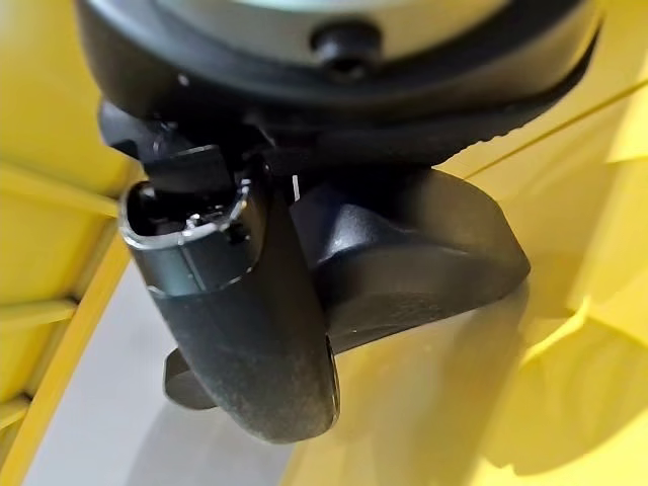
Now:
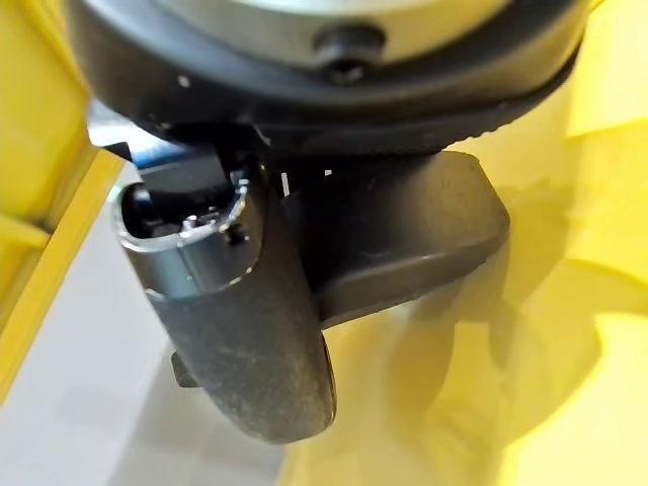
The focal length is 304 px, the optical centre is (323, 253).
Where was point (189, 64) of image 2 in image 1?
on the gripper
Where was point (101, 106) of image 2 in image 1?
on the gripper
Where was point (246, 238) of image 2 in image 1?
on the gripper
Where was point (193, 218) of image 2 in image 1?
on the gripper
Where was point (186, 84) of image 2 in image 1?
on the gripper
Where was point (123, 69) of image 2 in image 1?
on the gripper
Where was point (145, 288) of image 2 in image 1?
on the gripper
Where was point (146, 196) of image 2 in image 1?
on the gripper
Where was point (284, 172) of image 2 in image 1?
on the gripper
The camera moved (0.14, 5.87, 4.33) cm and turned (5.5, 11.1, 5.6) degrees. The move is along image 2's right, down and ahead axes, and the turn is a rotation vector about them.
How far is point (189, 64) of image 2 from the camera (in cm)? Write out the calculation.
Match in image 1: it moves with the camera, so can't triangulate
Depth by eye ≈ 4.3 cm
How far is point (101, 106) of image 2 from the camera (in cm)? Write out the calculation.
Match in image 1: it moves with the camera, so can't triangulate
Depth by eye ≈ 5.5 cm
